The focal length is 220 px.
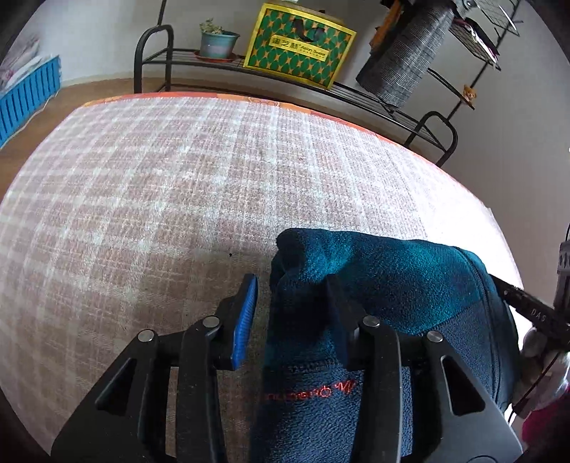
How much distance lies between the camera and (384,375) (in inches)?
1.93

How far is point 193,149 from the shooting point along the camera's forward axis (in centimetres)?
20.9

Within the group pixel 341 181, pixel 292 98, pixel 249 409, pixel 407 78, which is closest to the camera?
pixel 249 409

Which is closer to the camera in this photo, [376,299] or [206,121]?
[376,299]

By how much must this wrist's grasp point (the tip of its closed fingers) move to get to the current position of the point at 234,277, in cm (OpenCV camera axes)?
(-3.5, 0.0, 1.4)

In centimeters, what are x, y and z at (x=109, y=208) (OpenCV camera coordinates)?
(-15.8, -1.6, 15.1)

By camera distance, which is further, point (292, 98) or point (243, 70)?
point (292, 98)

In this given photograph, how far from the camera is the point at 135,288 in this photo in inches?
4.86

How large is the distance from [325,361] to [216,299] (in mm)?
79

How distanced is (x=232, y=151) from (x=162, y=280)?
0.148m

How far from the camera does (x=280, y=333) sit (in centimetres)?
10.1

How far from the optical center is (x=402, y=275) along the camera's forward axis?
121 mm

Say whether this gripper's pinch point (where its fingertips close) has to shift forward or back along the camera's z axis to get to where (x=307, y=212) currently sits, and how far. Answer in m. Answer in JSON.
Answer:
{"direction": "forward", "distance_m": 0.067}

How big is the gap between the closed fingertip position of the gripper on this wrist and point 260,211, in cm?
7.5

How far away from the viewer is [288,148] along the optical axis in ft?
0.809

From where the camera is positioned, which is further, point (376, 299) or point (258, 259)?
point (258, 259)

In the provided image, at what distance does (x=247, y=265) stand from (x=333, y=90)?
87.4 centimetres

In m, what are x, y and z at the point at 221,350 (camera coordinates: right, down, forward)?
(-0.022, 0.043, 0.065)

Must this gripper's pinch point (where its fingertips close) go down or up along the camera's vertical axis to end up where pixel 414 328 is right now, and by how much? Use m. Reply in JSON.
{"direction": "down", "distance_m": 0.025}

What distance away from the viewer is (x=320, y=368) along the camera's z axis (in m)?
0.088

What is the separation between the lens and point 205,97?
28.6cm

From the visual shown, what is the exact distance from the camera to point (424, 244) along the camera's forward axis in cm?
14.6

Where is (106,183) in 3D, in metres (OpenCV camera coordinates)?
(-0.179, -0.042, 0.163)

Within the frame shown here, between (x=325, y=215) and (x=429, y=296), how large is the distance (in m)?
0.117

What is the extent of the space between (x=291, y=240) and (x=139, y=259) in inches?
4.47

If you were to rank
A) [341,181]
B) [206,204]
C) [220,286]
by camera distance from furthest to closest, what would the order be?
[341,181] > [206,204] > [220,286]

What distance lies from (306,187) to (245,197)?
2.48 inches
